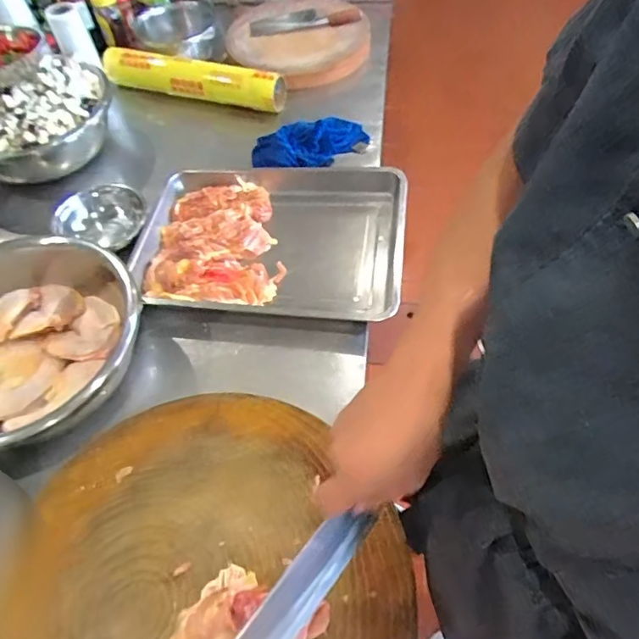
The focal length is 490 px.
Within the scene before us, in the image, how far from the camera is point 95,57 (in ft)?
3.844

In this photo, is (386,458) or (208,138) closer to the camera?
(386,458)

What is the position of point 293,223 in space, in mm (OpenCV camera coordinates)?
(-50, -187, 962)

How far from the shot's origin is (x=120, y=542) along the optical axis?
1.856 ft

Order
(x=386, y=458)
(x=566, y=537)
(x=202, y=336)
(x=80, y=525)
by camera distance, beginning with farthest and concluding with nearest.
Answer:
(x=202, y=336)
(x=80, y=525)
(x=386, y=458)
(x=566, y=537)

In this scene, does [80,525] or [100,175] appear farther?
[100,175]

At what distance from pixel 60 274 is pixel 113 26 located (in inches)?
36.36

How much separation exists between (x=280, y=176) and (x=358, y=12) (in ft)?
2.176

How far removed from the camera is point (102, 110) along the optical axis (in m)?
1.068

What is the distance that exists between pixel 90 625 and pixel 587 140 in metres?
0.621

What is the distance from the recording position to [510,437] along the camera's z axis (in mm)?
273

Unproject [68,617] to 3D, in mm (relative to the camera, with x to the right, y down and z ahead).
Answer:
(-269, 318, 528)

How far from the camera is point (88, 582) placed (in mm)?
543

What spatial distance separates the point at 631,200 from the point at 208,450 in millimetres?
535

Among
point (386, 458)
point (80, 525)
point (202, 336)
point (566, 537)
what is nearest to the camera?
point (566, 537)

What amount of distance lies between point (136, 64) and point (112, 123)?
155 mm

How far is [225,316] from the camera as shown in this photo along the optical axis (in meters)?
0.863

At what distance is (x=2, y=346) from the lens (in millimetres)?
776

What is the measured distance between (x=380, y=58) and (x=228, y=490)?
114.5 cm

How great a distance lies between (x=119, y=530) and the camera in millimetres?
574

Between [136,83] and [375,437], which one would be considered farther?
[136,83]

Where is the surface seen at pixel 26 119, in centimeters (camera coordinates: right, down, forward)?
(-58.1, -39.6, 98.0)

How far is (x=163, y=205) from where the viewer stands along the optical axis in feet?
3.317
